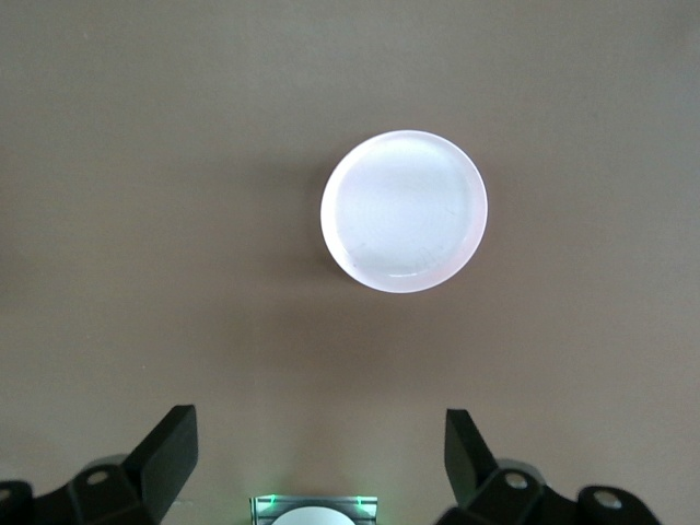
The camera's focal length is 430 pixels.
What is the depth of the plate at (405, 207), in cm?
47.9
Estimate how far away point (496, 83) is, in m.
0.44
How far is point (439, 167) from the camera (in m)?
0.47
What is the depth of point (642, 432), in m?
0.61
